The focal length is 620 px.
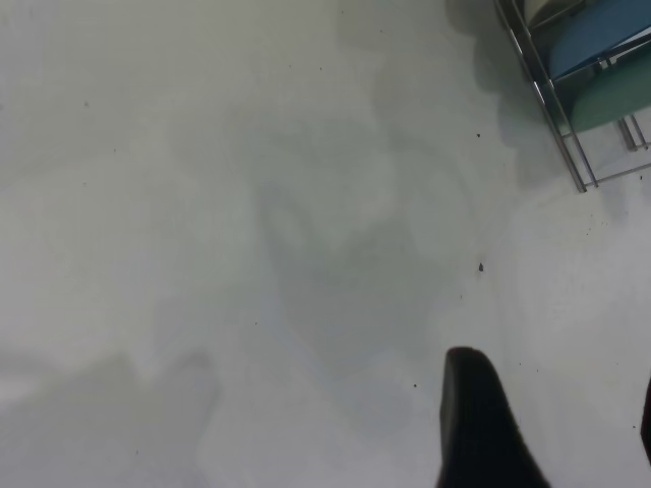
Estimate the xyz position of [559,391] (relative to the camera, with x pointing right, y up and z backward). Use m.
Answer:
(0.137, -0.085, -0.378)

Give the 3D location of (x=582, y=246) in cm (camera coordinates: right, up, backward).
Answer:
(16.7, 0.3, -42.0)

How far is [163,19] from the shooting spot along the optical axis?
0.26 metres

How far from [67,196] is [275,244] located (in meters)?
0.09

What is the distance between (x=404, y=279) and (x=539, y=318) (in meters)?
0.11

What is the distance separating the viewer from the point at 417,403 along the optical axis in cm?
30.8

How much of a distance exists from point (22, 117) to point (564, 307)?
31.9cm

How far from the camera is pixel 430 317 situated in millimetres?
324

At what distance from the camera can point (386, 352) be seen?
302 millimetres

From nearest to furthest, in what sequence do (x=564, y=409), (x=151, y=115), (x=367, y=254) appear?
1. (x=151, y=115)
2. (x=367, y=254)
3. (x=564, y=409)

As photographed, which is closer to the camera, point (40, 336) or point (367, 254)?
point (40, 336)

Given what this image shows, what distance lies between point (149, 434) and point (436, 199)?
0.635ft

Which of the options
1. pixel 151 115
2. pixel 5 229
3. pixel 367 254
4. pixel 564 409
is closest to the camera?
pixel 5 229

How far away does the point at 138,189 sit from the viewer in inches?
9.51

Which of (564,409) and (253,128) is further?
(564,409)

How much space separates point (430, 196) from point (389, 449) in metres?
0.13

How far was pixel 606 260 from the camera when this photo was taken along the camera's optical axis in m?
0.43

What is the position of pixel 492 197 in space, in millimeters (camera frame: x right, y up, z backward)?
(95, 32, -372)

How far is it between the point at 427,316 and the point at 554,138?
0.586 feet

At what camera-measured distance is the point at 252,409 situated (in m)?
0.25

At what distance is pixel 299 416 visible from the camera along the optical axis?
0.27m

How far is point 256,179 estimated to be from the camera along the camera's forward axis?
27.5 cm

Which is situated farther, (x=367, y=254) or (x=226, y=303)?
(x=367, y=254)
